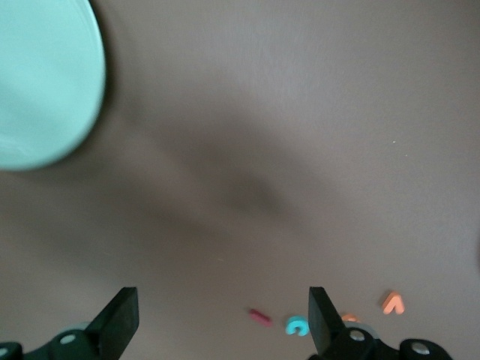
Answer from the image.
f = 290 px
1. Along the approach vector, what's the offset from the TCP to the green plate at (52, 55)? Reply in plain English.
Counting only the direction the gripper points, the green plate at (52, 55) is ahead of the jaw tips by 10.5cm.
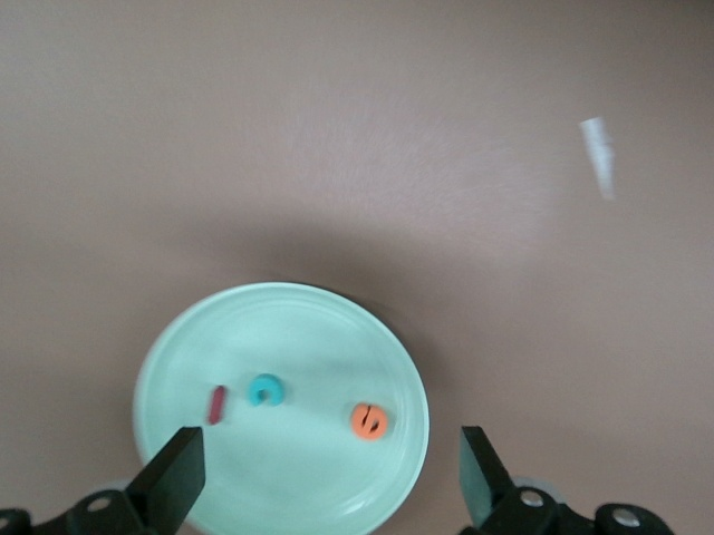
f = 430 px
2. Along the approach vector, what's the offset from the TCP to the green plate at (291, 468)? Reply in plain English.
Counting only the direction the gripper points, the green plate at (291, 468) is ahead of the jaw tips by 14.8cm.
